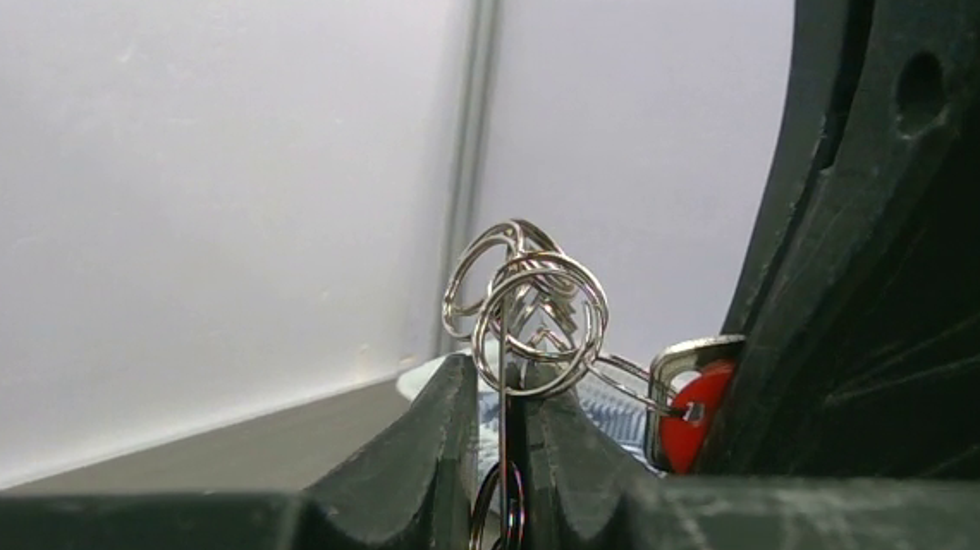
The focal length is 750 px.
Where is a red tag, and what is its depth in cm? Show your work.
Position in the image: (679, 430)
Edges: (668, 461), (713, 362)
Size in the image = √((713 − 668)² + (461 − 362)²) = 109 px
Physical size ≈ 1.7 cm
Distance from the camera = focal length × physical size ÷ size in the image = 750 × 1.7 ÷ 109 = 11.7 cm
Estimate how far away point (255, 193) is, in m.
0.786
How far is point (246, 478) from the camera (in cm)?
72.6
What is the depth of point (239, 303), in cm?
81.2
